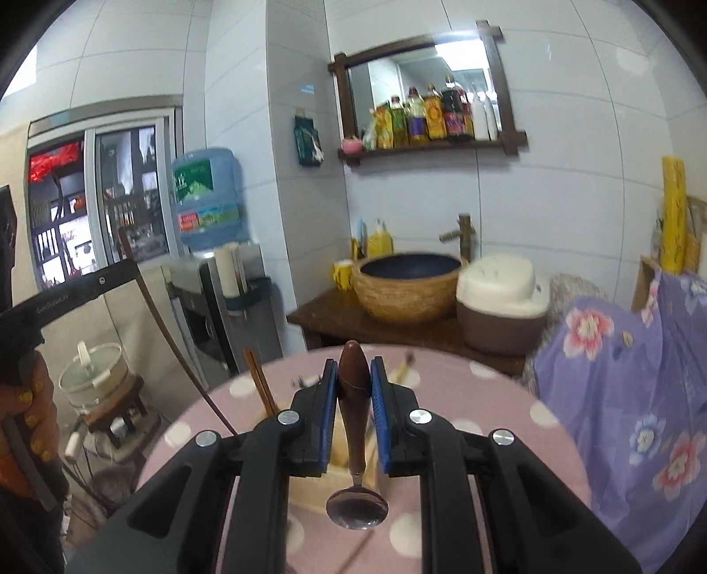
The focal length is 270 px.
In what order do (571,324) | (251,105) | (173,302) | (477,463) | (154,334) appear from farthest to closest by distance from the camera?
(173,302) → (154,334) → (251,105) → (571,324) → (477,463)

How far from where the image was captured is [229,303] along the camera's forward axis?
0.875 meters

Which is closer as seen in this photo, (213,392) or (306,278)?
(213,392)

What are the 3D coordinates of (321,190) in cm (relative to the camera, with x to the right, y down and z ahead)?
(-13.3, -43.7, 104.0)

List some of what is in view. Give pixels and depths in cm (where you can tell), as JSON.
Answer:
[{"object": "dotted pink worktop", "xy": [485, 398], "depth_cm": 46.2}, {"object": "cream utensil holder", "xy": [304, 489], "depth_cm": 27.1}, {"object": "spoon", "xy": [355, 445]}]

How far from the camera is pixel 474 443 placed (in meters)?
0.066

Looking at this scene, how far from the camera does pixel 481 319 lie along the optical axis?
0.551 meters

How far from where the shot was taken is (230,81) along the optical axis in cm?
78.8

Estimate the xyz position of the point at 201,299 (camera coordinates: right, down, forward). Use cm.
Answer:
(-55.4, 0.7, 87.0)

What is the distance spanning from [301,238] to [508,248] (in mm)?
785

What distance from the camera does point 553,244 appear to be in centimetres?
77.7

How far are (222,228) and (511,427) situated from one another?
1.045m

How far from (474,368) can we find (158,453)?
2.320 ft

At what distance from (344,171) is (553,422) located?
1.190m

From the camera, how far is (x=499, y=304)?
0.512 m

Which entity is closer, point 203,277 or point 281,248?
point 203,277

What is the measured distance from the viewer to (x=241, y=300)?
874 mm

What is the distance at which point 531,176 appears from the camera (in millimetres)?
736
